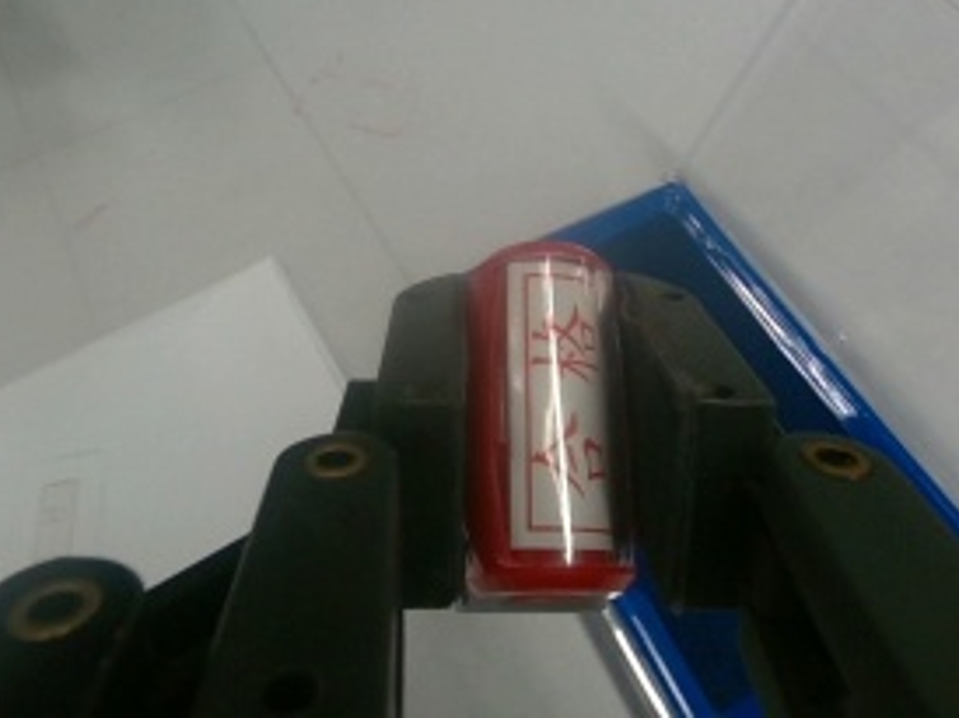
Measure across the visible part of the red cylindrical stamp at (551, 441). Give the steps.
Real size ~ 4.2 cm
Edges: (551, 243), (551, 600)
Size in the image = 600 - 243 = 357 px
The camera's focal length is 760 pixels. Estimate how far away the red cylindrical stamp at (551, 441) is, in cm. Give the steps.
Distance = focal length * real size / size in the image = 760 * 4.2 / 357 = 8.9 cm
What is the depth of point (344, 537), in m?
0.060
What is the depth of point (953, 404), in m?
0.209
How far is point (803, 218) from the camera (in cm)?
24.4
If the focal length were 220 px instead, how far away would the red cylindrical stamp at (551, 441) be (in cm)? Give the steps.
Distance = focal length * real size / size in the image = 220 * 4.2 / 357 = 2.6 cm
